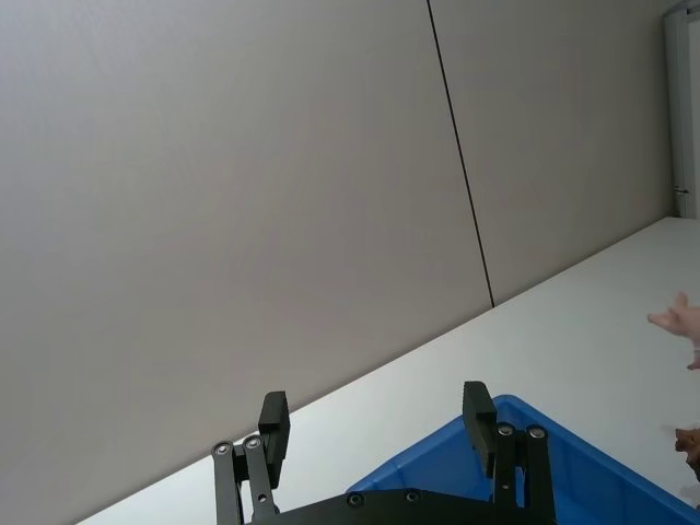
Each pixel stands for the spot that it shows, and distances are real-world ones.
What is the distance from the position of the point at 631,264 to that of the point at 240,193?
0.616 m

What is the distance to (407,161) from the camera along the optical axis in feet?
1.925

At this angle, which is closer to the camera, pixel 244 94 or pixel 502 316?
pixel 244 94

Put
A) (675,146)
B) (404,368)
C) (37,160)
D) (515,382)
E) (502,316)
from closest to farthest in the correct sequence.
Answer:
(37,160) < (515,382) < (404,368) < (502,316) < (675,146)

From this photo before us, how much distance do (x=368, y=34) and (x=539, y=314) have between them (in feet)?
1.485

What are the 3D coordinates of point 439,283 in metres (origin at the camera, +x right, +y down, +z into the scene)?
(0.129, 0.042, 0.639)

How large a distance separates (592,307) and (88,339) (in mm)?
642

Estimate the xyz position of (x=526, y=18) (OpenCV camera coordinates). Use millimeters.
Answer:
(254, -346, 621)

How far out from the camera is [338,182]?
1.814 ft

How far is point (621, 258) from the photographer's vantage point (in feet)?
2.339

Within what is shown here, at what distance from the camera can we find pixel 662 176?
0.790m

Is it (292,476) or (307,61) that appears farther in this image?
(307,61)

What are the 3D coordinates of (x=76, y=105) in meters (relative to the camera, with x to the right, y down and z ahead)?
(-0.278, -0.151, 0.430)

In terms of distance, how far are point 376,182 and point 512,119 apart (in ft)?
0.796

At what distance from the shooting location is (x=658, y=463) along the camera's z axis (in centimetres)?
35.9

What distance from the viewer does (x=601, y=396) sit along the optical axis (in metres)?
0.445

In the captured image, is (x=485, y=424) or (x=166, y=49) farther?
(x=166, y=49)

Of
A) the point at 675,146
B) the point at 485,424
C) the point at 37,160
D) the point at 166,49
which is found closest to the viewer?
the point at 485,424

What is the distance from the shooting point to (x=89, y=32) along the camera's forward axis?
0.425 metres

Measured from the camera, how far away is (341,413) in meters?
0.536

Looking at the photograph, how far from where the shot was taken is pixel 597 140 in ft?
2.341

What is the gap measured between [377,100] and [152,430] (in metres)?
0.492

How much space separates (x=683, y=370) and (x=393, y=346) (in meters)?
0.338
